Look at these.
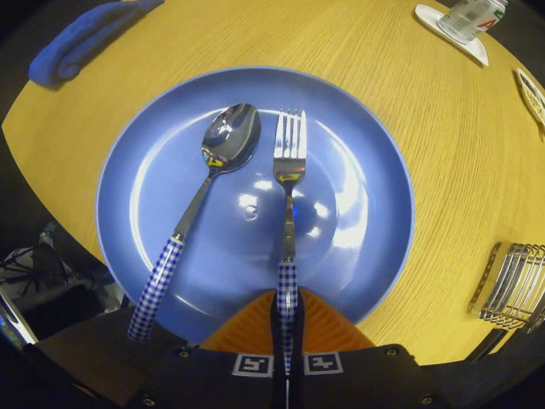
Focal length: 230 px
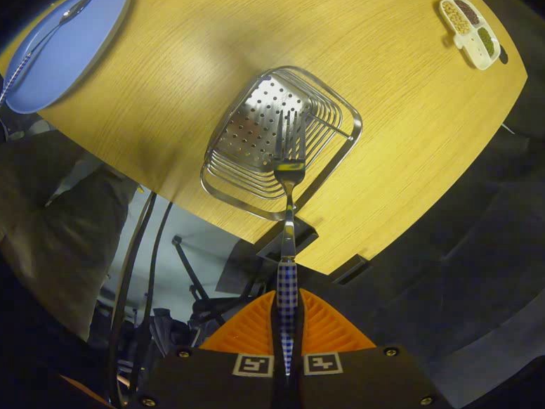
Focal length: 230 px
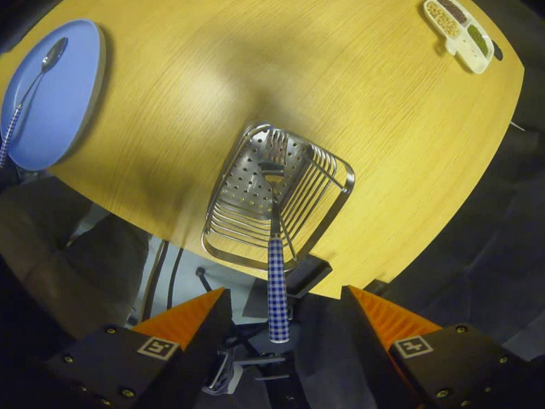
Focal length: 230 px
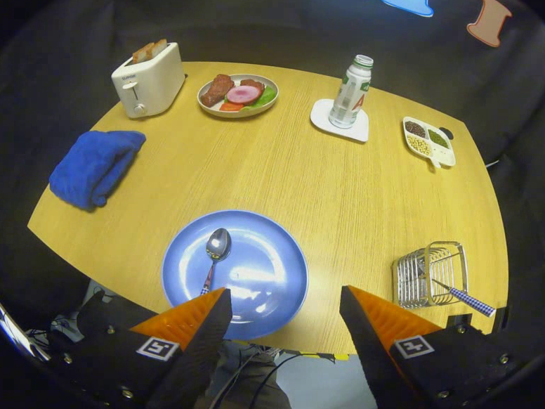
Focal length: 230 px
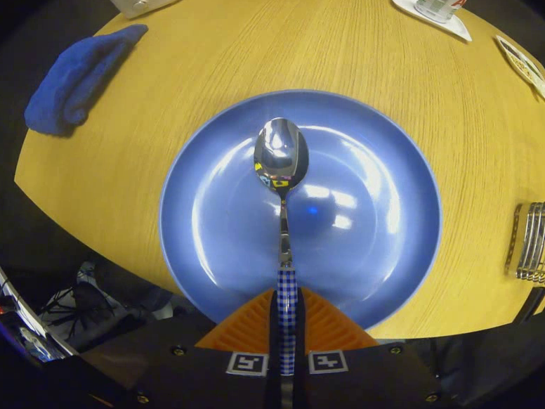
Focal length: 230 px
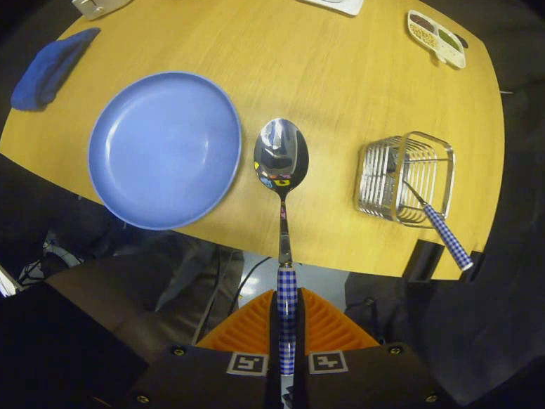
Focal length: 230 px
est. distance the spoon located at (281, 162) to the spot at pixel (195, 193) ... 15.0 centimeters.
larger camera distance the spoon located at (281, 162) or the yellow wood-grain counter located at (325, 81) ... The yellow wood-grain counter.
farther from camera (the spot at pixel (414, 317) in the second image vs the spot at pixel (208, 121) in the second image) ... The spot at pixel (414, 317) in the second image.
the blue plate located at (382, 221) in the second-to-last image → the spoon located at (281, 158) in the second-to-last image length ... 9.7 centimeters.
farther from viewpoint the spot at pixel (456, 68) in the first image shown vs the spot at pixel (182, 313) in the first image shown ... The spot at pixel (456, 68) in the first image shown.
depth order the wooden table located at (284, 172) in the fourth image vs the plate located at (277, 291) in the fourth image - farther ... The wooden table.
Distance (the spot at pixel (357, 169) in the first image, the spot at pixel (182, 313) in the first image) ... 17.1 centimeters.
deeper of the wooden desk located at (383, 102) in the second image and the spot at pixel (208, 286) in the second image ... The spot at pixel (208, 286) in the second image.
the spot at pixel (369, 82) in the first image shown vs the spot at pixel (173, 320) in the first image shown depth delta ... 3.2 centimeters.
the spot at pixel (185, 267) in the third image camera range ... 108.2 centimeters.
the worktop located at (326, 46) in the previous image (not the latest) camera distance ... 18.5 centimeters.
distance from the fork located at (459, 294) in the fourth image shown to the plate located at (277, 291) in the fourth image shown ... 26.5 centimeters.
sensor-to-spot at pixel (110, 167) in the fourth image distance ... 36.2 centimeters.
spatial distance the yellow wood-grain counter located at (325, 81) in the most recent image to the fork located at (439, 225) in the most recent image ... 25.3 centimeters.
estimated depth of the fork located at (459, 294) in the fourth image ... 21.4 centimeters.
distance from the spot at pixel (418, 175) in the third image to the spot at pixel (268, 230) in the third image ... 21.5 centimeters.
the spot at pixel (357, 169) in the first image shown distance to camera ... 14.8 centimeters.
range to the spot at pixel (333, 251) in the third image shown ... 30.6 centimeters.
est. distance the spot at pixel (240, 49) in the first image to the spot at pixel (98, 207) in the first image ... 19.4 centimeters.
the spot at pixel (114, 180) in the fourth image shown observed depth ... 37.7 centimeters.
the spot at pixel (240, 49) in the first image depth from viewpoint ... 16.8 centimeters.
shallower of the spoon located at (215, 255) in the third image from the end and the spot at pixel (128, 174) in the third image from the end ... The spoon located at (215, 255) in the third image from the end.
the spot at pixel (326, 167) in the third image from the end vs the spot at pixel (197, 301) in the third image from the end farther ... The spot at pixel (326, 167) in the third image from the end.
